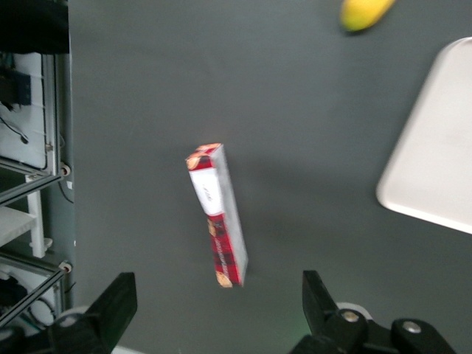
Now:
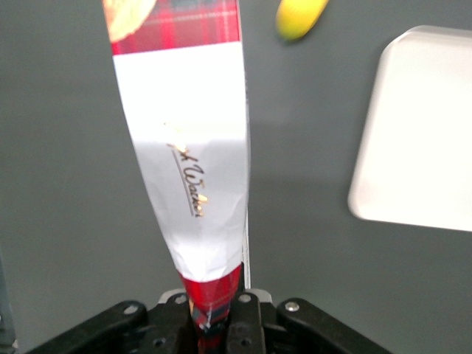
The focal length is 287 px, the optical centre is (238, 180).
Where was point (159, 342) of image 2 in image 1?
on the gripper
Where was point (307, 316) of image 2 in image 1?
on the gripper
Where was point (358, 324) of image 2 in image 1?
[348, 291]
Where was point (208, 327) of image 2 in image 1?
moved
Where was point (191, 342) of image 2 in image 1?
on the gripper
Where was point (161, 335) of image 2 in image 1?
on the gripper
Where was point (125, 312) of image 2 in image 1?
on the gripper
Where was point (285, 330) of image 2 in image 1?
on the gripper
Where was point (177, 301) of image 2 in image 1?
on the gripper
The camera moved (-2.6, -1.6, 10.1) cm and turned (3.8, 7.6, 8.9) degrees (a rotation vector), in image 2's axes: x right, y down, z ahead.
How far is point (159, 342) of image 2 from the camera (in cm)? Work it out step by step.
In image 1: it moves with the camera, so can't triangulate
Depth by eye ≈ 8.5 cm
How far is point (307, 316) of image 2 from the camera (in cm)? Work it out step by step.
In image 1: it moves with the camera, so can't triangulate
Depth by eye ≈ 10.1 cm
